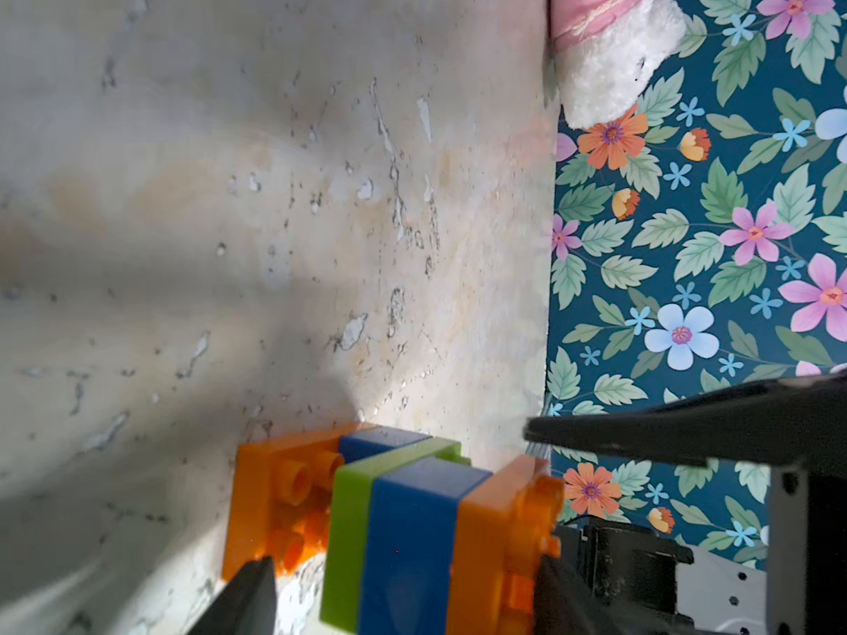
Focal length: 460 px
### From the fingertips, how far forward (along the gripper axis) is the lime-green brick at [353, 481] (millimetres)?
12 millimetres

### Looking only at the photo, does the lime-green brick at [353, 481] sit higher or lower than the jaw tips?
higher

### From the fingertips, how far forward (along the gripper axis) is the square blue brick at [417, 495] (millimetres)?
7 millimetres

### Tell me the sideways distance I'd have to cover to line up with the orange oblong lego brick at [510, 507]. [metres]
0.02 metres right

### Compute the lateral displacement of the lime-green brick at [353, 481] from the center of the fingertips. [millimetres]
12 millimetres left

